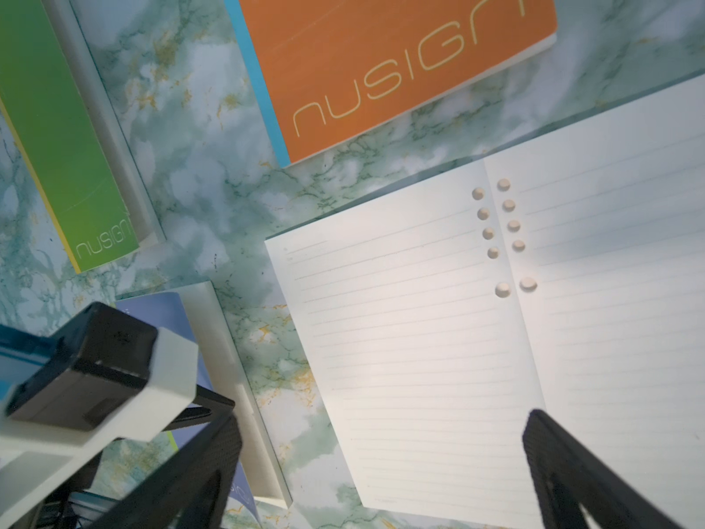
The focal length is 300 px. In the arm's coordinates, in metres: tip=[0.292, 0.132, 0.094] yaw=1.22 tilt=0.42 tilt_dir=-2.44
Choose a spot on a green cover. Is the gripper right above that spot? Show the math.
Green cover: at (64, 122)
Spot straight below the gripper: (423, 317)
Gap right in the image: about -0.296 m
Gap up in the image: about 0.110 m
Image right, in the arm's axes = (cos(yaw), sin(yaw)) = (cos(1.22), sin(1.22)) = (0.344, 0.939)
Image up, in the arm's axes = (-sin(yaw), cos(yaw)) = (-0.939, 0.344)
Move = gap right * image right + gap up * image up = -0.296 * (0.344, 0.939) + 0.110 * (-0.939, 0.344) = (-0.205, -0.240) m
Goal = tip + move = (0.292, 0.132) + (-0.205, -0.240) = (0.087, -0.108) m
Distance to move = sqrt((-0.205)^2 + (-0.240)^2) = 0.316 m
Lined up (within 0.02 m)? 0.316 >= 0.02, so no
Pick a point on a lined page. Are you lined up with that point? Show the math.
Lined page: at (414, 342)
Spot straight below the gripper: (423, 317)
Gap right in the image: about -0.005 m
Gap up in the image: about -0.017 m
Image right, in the arm's axes = (cos(yaw), sin(yaw)) = (cos(1.22), sin(1.22)) = (0.344, 0.939)
Image up, in the arm's axes = (-sin(yaw), cos(yaw)) = (-0.939, 0.344)
Move = gap right * image right + gap up * image up = -0.005 * (0.344, 0.939) + (-0.017) * (-0.939, 0.344) = (0.014, -0.011) m
Goal = tip + move = (0.292, 0.132) + (0.014, -0.011) = (0.306, 0.121) m
Distance to move = sqrt(0.014^2 + (-0.011)^2) = 0.018 m
Lined up (within 0.02 m)? 0.018 < 0.02, so yes
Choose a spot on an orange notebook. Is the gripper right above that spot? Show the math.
Orange notebook: at (346, 63)
Spot straight below the gripper: (423, 317)
Gap right in the image: about -0.046 m
Gap up in the image: about 0.125 m
Image right, in the arm's axes = (cos(yaw), sin(yaw)) = (cos(1.22), sin(1.22)) = (0.344, 0.939)
Image up, in the arm's axes = (-sin(yaw), cos(yaw)) = (-0.939, 0.344)
Move = gap right * image right + gap up * image up = -0.046 * (0.344, 0.939) + 0.125 * (-0.939, 0.344) = (-0.133, 0.000) m
Goal = tip + move = (0.292, 0.132) + (-0.133, 0.000) = (0.159, 0.132) m
Distance to move = sqrt((-0.133)^2 + 0.000^2) = 0.133 m
Lined up (within 0.02 m)? 0.133 >= 0.02, so no
